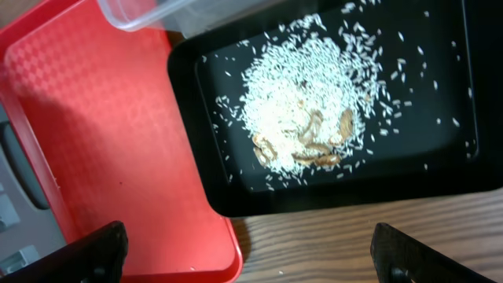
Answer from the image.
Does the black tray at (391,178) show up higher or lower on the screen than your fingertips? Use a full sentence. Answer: The black tray at (391,178) is higher in the picture.
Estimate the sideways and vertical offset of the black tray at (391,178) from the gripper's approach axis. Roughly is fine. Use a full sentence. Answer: To center the black tray at (391,178) on the tool axis, the gripper moves 14 cm right and 7 cm down.
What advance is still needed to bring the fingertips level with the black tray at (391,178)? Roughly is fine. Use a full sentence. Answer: Along the tool axis, the black tray at (391,178) sits beyond the tool tip by 14 cm.
